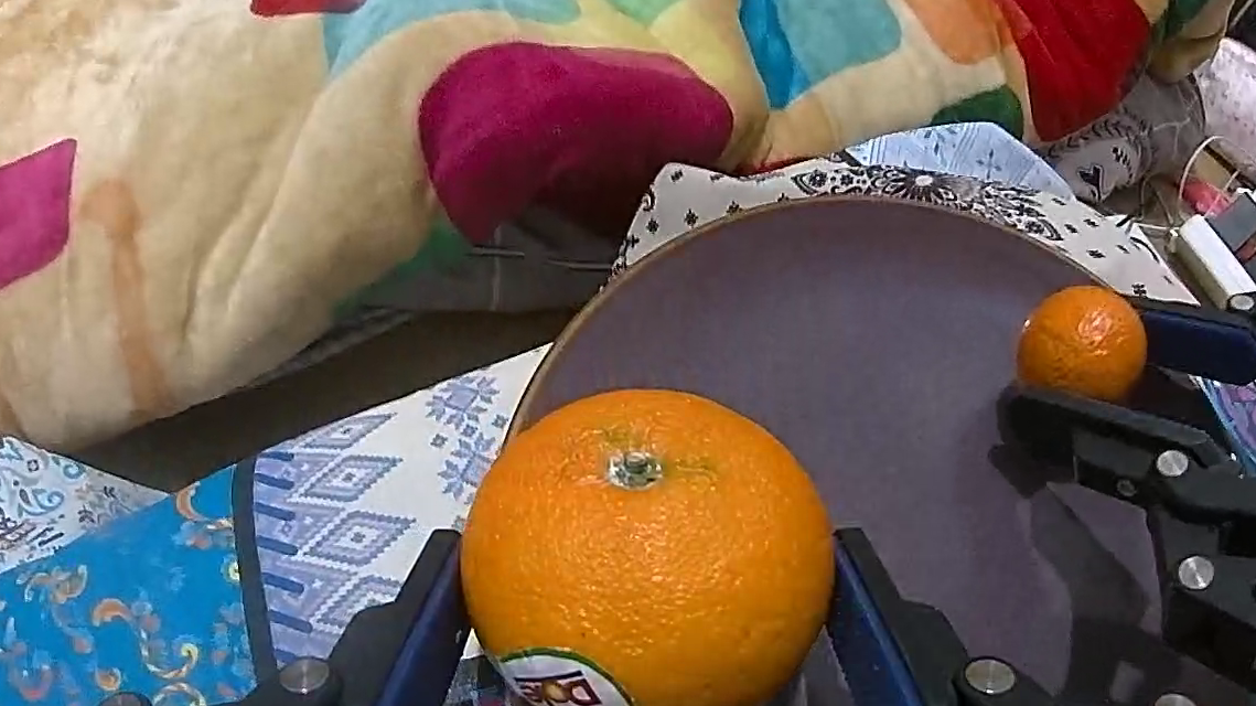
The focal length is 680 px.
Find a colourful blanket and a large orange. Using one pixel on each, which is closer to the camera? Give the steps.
Colourful blanket: at (181, 143), depth ≈ 28.1 cm
Large orange: at (646, 546), depth ≈ 9.0 cm
Depths: 9.0 < 28.1
Closer: large orange
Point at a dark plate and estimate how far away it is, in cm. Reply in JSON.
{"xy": [848, 322], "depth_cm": 18.0}
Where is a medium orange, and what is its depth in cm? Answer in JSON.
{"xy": [1081, 342], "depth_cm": 13.7}
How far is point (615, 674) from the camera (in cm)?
8.5
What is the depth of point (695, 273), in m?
0.17
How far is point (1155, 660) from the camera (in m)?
0.12
